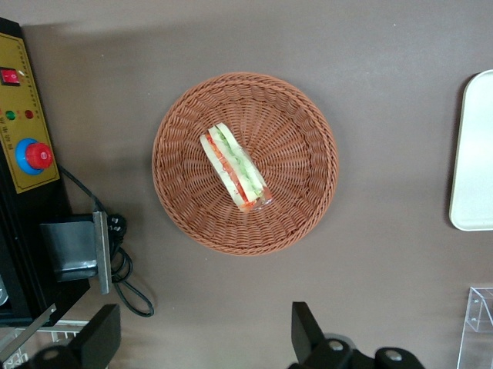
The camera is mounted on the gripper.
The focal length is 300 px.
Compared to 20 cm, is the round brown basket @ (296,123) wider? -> yes
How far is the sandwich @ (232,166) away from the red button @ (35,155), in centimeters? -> The distance is about 31.9 cm.
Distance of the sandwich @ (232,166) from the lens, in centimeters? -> Roughly 42.9 cm.
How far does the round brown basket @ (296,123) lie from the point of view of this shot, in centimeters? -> Its depth is about 48.1 cm.
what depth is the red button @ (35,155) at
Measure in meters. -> About 0.471 m from the camera.
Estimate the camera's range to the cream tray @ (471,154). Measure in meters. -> The depth is 0.483 m.
